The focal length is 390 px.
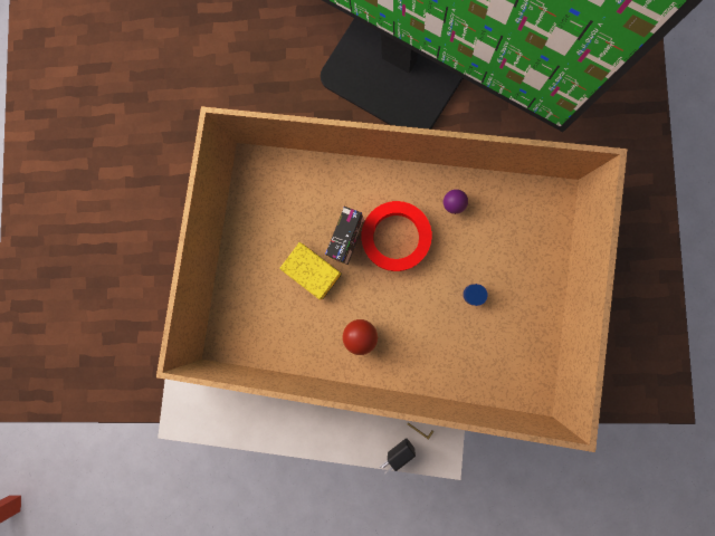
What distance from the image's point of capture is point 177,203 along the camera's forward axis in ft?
2.298

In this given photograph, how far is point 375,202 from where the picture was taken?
26.17 inches

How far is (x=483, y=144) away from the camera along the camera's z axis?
1.815 ft

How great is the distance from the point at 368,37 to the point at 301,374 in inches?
23.32

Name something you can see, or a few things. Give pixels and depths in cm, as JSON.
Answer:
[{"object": "sponge", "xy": [311, 270], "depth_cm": 64.1}, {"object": "ball", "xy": [360, 337], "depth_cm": 59.6}, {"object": "plug", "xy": [399, 456], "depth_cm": 60.3}, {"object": "monitor", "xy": [492, 53], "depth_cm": 49.4}]

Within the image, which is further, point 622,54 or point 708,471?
point 708,471

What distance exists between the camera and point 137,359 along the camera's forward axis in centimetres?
68.7

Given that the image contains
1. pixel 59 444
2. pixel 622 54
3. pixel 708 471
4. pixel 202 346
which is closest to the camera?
pixel 622 54

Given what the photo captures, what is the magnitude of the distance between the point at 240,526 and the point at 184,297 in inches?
48.93

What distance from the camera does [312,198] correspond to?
67.5 cm

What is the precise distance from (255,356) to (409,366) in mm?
261

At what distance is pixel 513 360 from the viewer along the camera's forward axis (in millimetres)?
628

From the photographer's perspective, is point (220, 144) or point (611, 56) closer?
point (611, 56)

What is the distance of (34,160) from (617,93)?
3.419 feet

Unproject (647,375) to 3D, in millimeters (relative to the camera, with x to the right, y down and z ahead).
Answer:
(456, 169, 614)

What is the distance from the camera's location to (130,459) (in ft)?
4.860

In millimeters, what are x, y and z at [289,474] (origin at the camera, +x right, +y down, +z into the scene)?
(-247, 753, 1426)

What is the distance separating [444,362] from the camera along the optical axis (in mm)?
638
